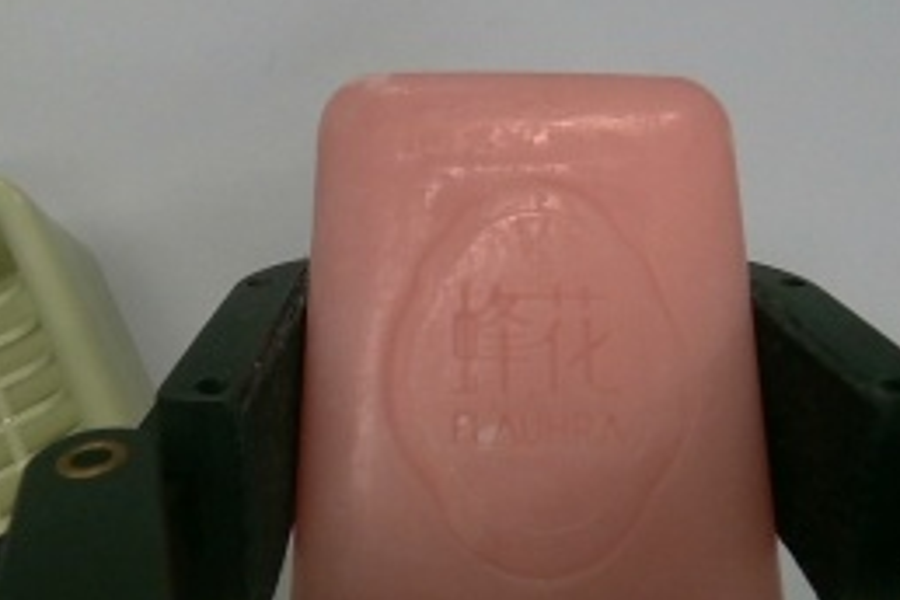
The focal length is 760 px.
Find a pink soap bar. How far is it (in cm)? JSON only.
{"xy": [535, 528], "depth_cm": 7.0}
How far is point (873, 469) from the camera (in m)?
0.07
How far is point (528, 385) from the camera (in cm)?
7.3
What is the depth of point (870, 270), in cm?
19.3
